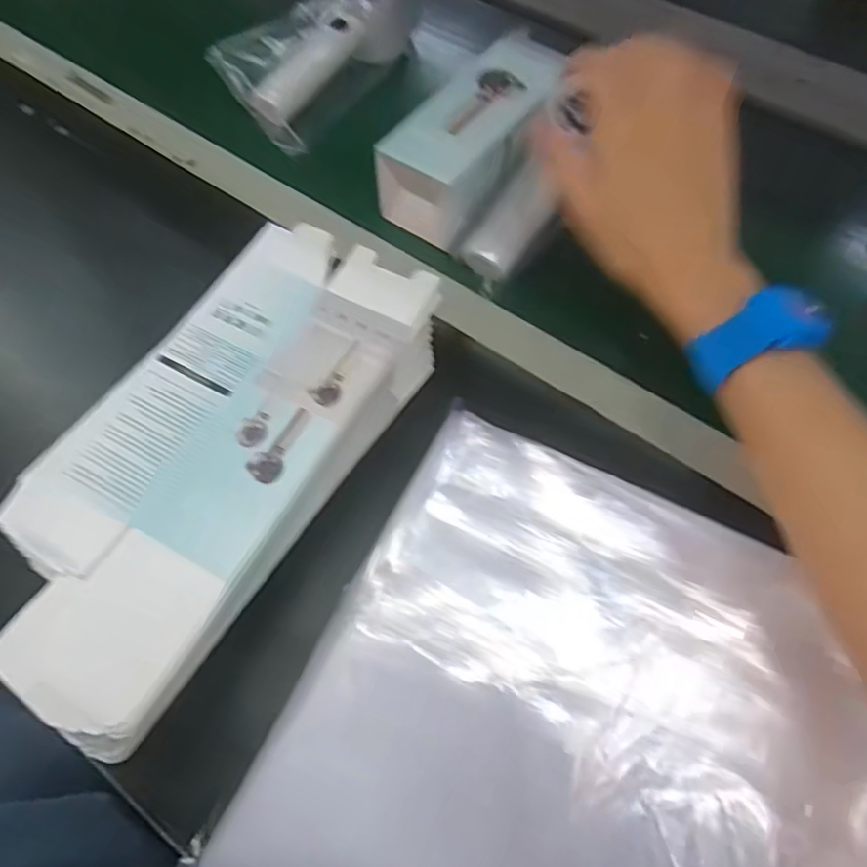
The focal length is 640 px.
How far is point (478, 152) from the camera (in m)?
0.42
